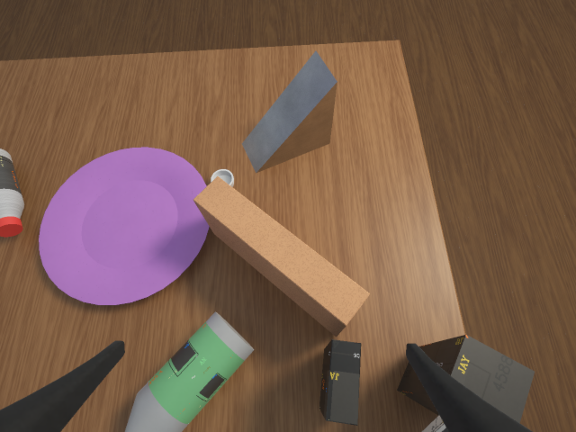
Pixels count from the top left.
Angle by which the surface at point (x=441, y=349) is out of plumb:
0 degrees
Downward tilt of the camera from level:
66 degrees
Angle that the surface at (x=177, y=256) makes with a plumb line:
77 degrees
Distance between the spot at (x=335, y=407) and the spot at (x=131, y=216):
0.378 metres
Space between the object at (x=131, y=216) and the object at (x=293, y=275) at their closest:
0.004 metres
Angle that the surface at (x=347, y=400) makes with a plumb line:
90 degrees
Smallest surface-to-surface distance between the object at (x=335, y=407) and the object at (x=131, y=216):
0.201 metres
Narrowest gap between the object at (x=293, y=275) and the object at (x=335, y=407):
0.015 metres
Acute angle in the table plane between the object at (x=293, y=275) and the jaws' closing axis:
40 degrees
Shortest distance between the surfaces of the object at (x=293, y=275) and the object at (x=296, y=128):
0.074 metres
